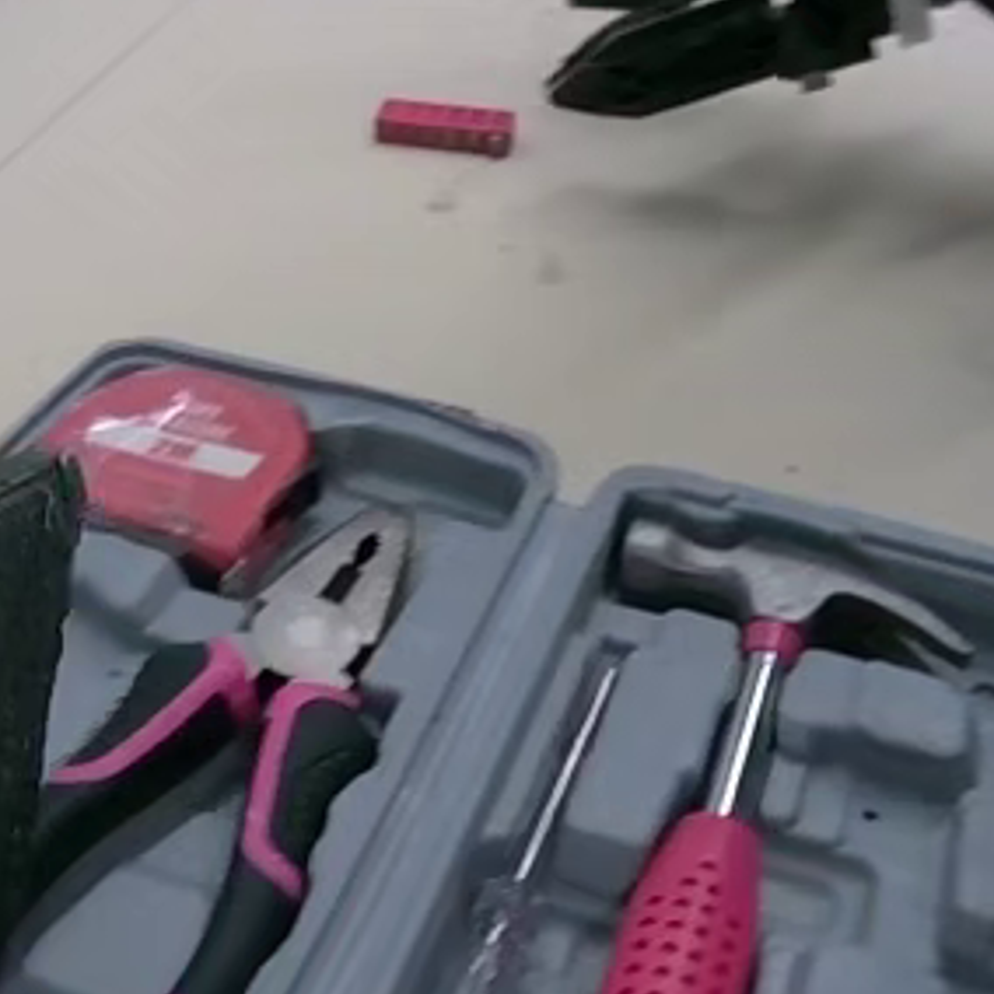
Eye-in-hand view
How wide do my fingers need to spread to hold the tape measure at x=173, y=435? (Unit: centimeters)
Approximately 6cm
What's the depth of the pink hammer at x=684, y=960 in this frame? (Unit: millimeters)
Approximately 213mm
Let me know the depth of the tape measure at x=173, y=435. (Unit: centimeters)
Approximately 30cm
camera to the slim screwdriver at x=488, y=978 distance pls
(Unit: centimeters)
Approximately 22cm
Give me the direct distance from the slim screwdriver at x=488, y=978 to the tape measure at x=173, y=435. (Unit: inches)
Approximately 6in
